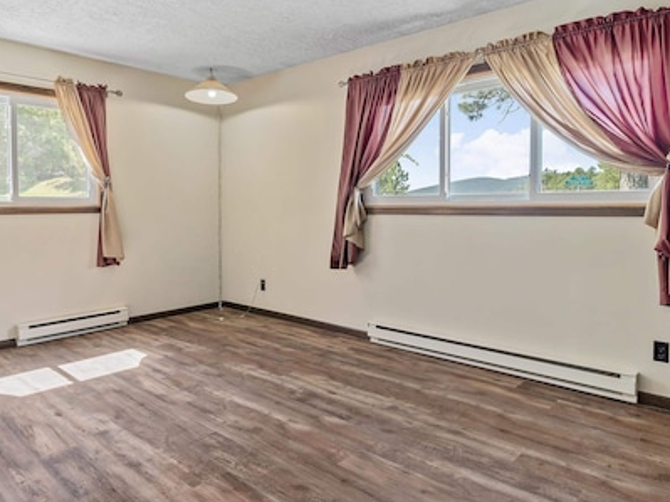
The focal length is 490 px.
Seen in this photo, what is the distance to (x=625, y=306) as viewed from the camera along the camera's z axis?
3.13 m

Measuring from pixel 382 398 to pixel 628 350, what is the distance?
60.3 inches

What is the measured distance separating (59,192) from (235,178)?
183 cm

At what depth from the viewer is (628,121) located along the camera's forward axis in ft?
9.62

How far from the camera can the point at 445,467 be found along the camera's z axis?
91.2 inches

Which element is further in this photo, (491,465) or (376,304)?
(376,304)

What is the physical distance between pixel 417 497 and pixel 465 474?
0.31m

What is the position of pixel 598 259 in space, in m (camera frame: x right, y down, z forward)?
(1.65, 0.04, 3.20)

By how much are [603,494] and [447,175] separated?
7.85 feet

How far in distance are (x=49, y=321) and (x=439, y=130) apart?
3709mm

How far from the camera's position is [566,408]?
301 centimetres

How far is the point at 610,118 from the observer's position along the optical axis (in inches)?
118

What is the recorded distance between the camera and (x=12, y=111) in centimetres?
391

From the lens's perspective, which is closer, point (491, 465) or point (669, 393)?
point (491, 465)

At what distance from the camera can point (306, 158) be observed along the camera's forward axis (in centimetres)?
474

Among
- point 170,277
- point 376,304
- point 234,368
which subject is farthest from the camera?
point 170,277

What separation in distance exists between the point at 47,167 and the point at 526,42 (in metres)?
4.03

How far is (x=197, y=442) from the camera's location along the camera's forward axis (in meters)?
2.47

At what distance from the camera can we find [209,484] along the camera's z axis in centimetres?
211

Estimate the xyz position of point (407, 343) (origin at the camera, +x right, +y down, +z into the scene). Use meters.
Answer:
(0.58, 0.74, 4.08)

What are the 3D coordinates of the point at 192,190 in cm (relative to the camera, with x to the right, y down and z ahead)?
(-160, -68, 530)

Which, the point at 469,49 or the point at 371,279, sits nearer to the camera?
the point at 469,49

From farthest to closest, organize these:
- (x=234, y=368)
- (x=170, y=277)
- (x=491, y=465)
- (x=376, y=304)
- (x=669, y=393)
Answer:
(x=170, y=277)
(x=376, y=304)
(x=234, y=368)
(x=669, y=393)
(x=491, y=465)
